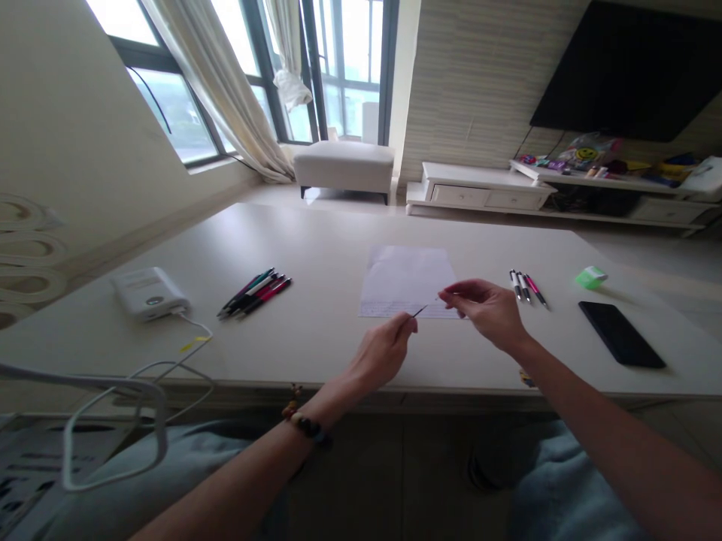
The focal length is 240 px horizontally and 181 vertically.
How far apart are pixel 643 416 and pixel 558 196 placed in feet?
6.299

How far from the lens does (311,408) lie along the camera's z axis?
24.8cm

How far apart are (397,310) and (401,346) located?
0.164 m

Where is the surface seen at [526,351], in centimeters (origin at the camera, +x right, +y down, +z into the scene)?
(17.8, 11.6, 22.8)

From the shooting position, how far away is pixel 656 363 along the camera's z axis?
31.5 cm

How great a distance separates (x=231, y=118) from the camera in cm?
161.5

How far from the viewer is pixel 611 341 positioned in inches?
13.99

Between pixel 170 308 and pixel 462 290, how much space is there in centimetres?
46.1

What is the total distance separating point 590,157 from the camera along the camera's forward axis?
4.583 ft

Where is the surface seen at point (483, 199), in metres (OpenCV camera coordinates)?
(0.852, -0.650, 1.504)

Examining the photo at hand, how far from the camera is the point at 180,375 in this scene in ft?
1.135

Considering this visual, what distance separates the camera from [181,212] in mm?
1656

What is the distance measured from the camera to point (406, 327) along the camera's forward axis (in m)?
0.313

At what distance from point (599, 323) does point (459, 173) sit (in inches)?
63.46

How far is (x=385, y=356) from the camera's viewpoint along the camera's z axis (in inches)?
11.03

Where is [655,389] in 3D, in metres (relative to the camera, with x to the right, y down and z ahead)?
(0.451, 0.246, 0.290)

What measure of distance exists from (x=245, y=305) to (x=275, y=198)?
1832mm
